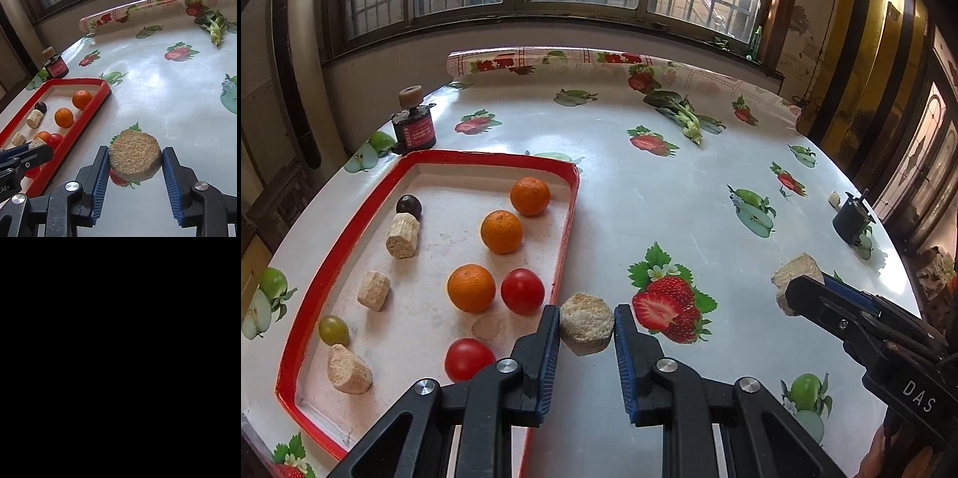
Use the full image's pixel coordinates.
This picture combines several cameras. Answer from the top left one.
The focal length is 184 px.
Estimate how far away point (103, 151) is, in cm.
11.4
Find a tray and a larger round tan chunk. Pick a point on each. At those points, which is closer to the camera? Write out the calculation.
Tray: at (82, 114), depth ≈ 27.9 cm
Larger round tan chunk: at (134, 156), depth ≈ 11.6 cm
Comparison: 11.6 < 27.9
Closer to the camera: larger round tan chunk
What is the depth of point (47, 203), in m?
0.067
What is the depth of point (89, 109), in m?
0.291
